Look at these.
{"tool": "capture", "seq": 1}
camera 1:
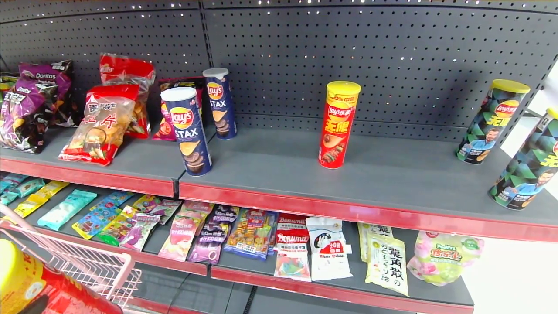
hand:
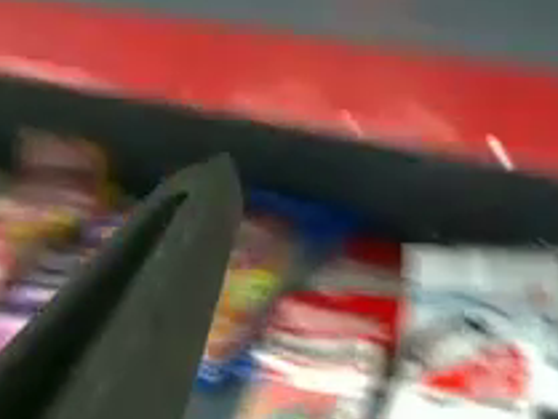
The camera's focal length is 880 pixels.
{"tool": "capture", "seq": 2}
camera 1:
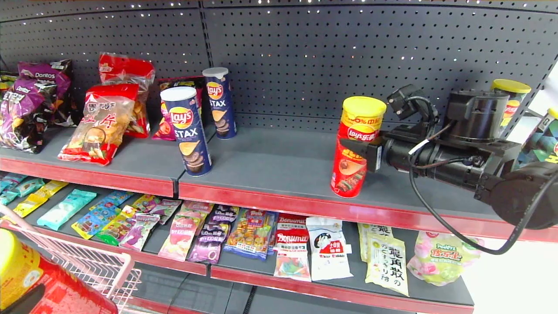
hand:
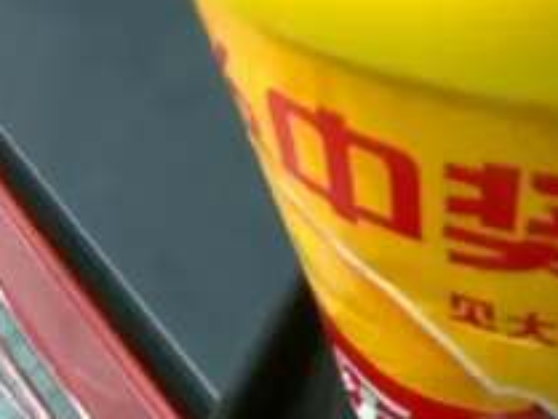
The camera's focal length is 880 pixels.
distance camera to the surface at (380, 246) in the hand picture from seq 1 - 917 millimeters.
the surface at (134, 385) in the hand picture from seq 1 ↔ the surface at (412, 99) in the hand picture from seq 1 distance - 313 millimeters.
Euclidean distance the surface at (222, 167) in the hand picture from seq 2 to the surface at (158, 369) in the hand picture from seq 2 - 73 millimeters.
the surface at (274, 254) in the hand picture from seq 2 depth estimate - 281 millimeters.
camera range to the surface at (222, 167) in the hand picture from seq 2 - 307 millimeters.
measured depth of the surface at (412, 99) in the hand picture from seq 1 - 395 millimeters.
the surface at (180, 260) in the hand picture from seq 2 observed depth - 285 millimeters.
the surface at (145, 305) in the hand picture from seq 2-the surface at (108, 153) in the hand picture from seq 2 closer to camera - The surface at (145, 305) in the hand picture from seq 2.
